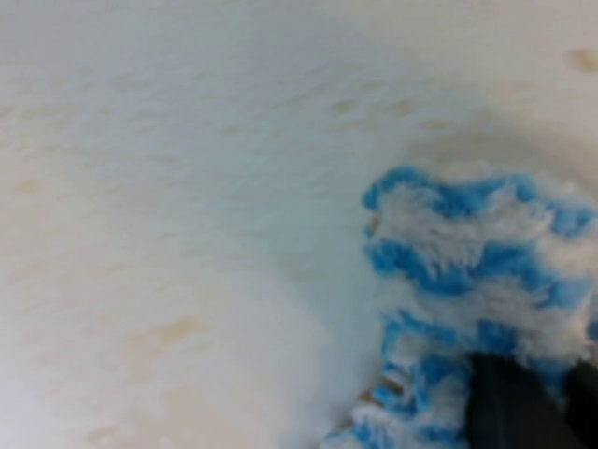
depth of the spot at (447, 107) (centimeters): 13
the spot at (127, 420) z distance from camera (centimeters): 14
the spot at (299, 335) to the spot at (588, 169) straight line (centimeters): 8
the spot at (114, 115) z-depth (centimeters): 13
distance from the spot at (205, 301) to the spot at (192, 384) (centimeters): 2
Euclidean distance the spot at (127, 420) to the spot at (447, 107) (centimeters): 11
